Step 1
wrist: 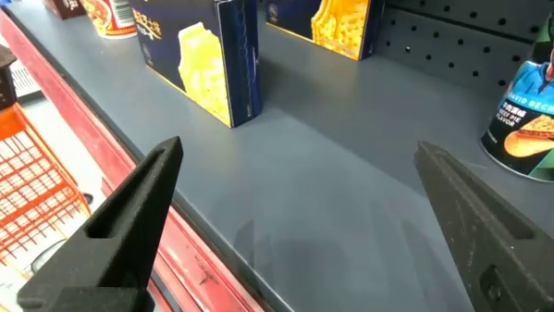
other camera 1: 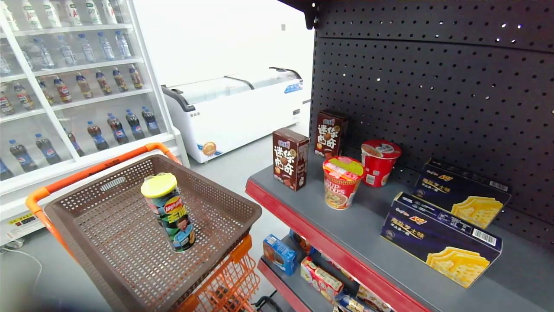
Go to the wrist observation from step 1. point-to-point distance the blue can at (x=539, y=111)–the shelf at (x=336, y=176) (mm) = 115
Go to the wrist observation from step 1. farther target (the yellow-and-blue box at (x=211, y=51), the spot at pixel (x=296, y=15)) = spot at pixel (x=296, y=15)
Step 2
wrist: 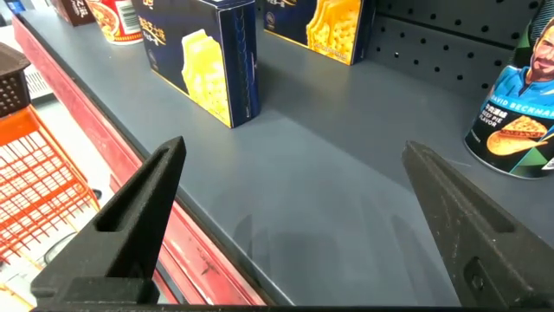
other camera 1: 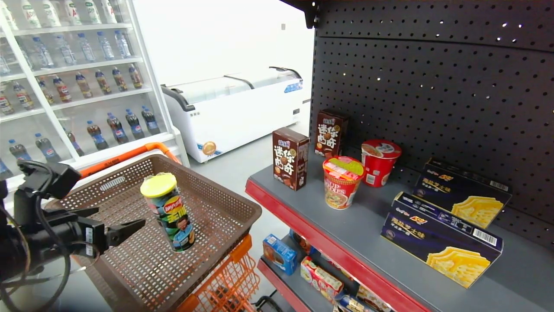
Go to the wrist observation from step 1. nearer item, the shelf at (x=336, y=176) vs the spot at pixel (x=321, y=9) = shelf at (x=336, y=176)
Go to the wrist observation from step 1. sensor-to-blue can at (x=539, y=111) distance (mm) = 162
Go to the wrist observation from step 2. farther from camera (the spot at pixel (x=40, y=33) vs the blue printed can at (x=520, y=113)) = spot at pixel (x=40, y=33)
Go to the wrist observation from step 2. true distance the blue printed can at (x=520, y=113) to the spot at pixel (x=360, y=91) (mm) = 114
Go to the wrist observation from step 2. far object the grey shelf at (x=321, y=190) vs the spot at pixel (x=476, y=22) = spot at pixel (x=476, y=22)
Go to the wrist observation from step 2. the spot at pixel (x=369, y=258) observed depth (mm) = 144
